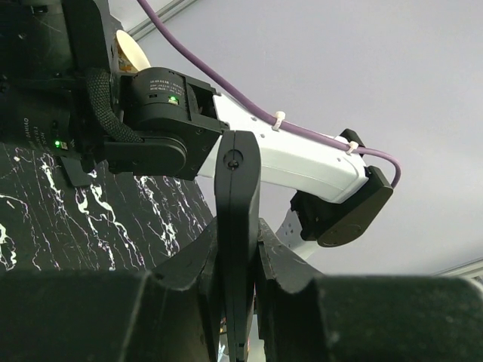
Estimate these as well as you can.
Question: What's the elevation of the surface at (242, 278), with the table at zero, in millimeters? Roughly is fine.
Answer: approx. 283 millimeters

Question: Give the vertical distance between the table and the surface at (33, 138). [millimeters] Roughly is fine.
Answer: approx. 161 millimeters

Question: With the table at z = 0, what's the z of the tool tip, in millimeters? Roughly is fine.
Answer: approx. 274 millimeters

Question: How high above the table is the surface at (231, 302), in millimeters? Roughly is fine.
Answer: approx. 273 millimeters

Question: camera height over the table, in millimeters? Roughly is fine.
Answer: approx. 320 millimeters

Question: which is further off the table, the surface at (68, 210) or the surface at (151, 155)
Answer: the surface at (151, 155)

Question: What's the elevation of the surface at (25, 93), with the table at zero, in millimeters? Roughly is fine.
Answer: approx. 177 millimeters

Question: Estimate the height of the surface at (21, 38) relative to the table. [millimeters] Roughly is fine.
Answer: approx. 211 millimeters

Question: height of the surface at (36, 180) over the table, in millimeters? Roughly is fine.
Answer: approx. 0 millimeters

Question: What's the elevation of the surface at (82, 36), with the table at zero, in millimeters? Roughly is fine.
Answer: approx. 233 millimeters

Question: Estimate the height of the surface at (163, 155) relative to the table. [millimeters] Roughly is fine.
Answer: approx. 229 millimeters

